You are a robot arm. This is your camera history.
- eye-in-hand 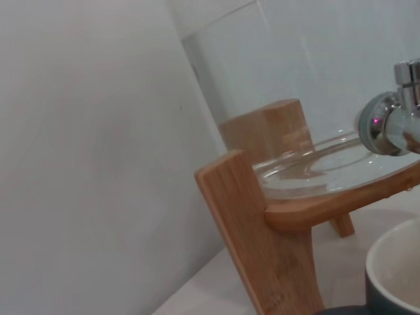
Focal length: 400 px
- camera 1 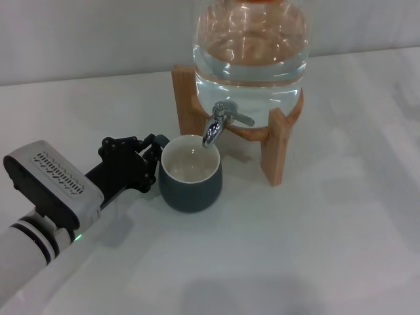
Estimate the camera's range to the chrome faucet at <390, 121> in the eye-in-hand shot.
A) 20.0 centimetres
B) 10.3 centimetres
A
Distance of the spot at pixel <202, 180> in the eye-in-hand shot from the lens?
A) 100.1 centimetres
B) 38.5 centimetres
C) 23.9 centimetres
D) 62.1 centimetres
C
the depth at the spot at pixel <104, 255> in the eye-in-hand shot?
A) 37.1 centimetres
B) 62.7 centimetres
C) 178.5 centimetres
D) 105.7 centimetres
A
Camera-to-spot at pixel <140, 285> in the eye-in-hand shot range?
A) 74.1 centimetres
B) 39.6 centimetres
B
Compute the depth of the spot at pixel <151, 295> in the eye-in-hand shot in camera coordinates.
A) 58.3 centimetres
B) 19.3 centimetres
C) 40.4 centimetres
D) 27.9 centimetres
C
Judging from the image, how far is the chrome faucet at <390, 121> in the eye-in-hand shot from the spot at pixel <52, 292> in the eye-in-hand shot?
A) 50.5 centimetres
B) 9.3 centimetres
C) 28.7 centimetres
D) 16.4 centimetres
C
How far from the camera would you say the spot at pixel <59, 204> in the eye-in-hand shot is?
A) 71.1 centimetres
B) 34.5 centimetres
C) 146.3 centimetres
B
